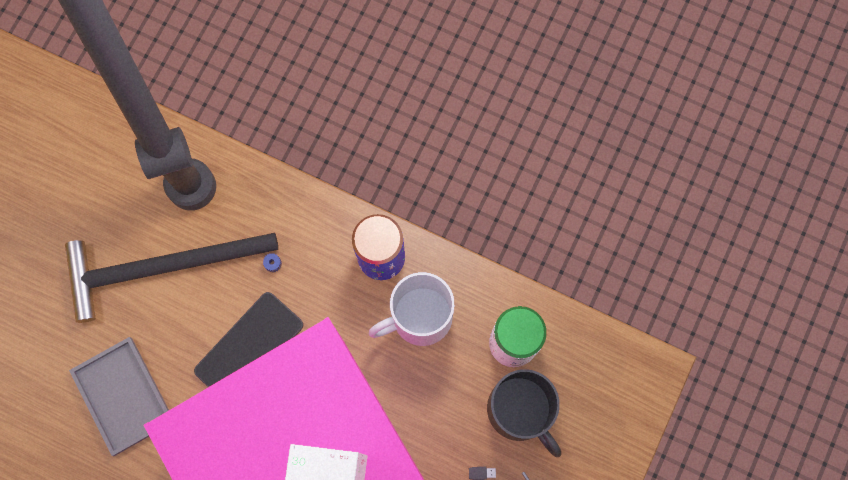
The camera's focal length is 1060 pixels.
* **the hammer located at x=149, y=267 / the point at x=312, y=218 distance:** 0.23 m
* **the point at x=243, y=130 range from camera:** 2.39 m
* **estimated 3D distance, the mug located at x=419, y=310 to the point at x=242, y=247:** 0.26 m
